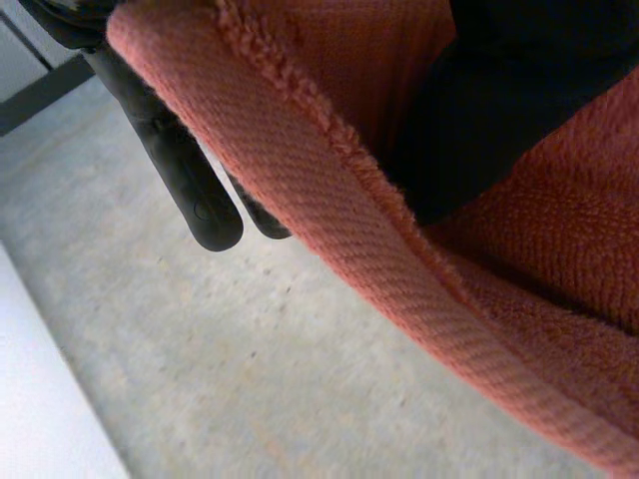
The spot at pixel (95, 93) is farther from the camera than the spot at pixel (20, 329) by 34.8 cm.
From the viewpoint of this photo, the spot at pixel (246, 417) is 70.5 cm away.
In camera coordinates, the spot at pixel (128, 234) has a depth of 92.6 cm.
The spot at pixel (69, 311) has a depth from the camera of 86.0 cm.
